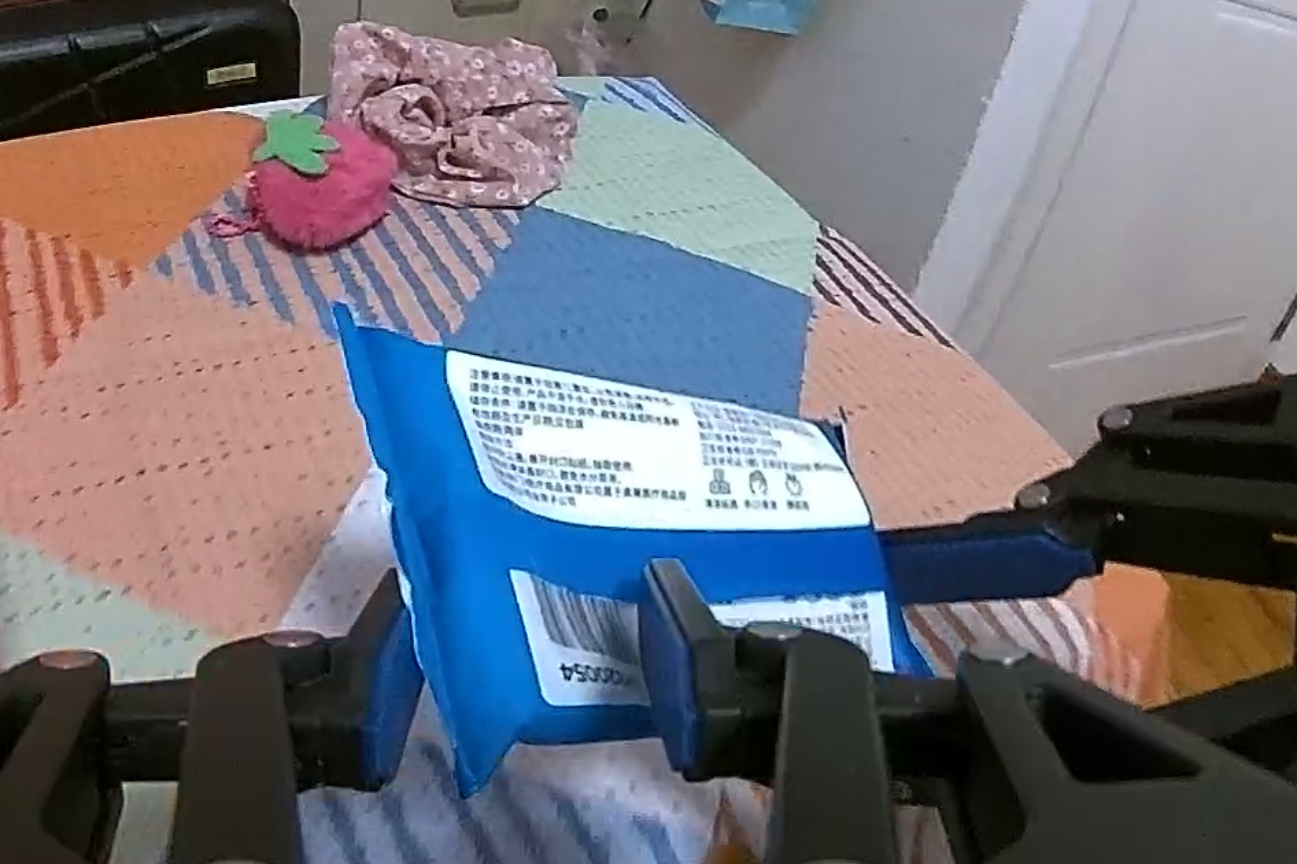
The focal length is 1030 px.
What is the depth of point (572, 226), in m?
0.42
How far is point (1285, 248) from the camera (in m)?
1.17
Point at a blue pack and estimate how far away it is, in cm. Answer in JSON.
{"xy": [535, 487], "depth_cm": 16.1}
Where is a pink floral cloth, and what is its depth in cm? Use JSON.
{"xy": [475, 122], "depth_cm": 42.4}
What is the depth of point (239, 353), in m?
0.33
